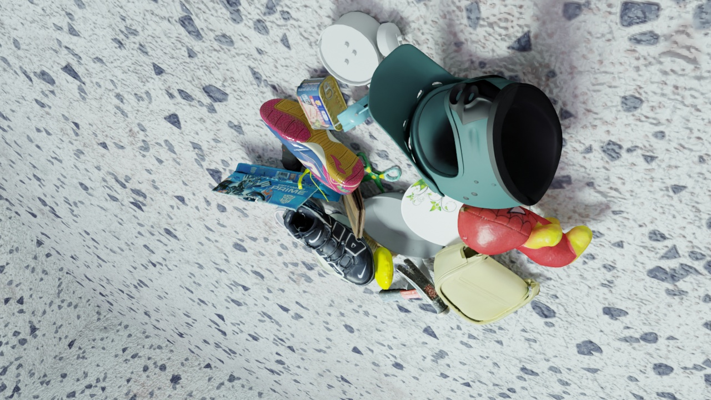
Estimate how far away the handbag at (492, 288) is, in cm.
104.9
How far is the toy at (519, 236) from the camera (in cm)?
84.1
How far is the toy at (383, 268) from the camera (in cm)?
113.4
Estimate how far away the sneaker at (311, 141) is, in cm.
99.7
